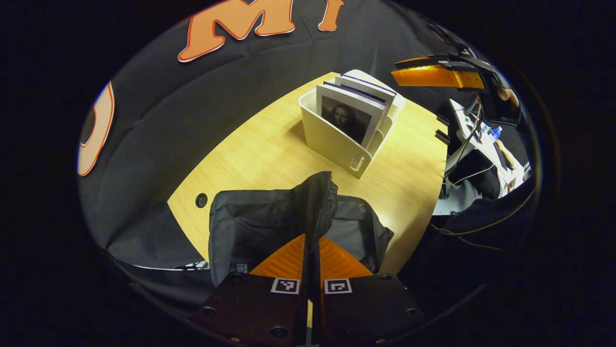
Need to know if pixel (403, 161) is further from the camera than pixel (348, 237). yes
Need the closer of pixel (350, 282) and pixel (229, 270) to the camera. pixel (350, 282)
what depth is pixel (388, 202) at 0.395 m
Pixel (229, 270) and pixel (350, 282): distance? 0.317 m
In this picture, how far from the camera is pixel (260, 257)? 0.288 m
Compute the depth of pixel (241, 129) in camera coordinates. 0.541 m
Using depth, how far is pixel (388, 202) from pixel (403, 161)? 0.186 m
